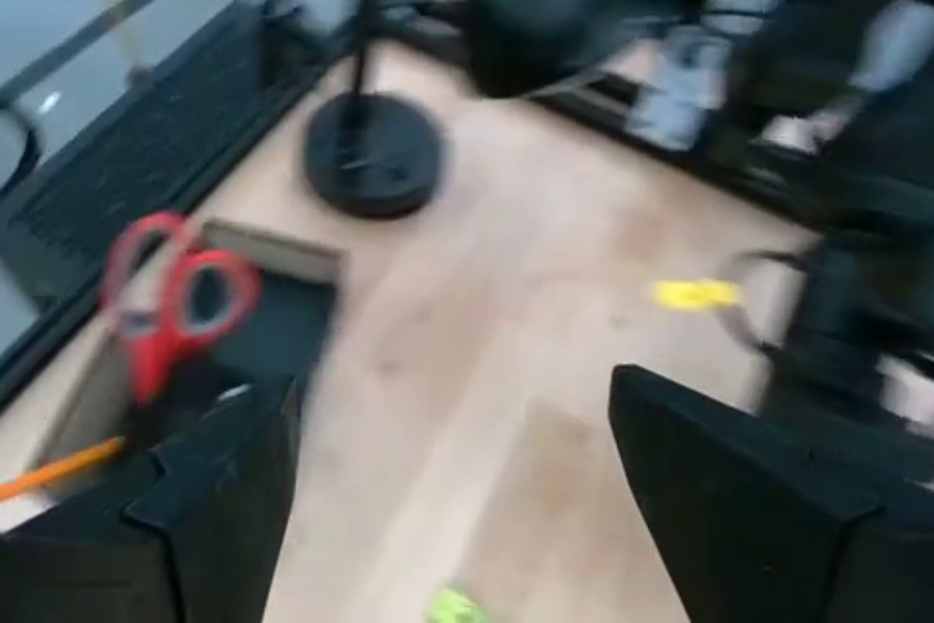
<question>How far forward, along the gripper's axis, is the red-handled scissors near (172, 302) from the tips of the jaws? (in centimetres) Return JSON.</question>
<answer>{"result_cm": 22.8}</answer>
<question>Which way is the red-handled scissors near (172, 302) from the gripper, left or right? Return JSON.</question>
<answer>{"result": "left"}</answer>
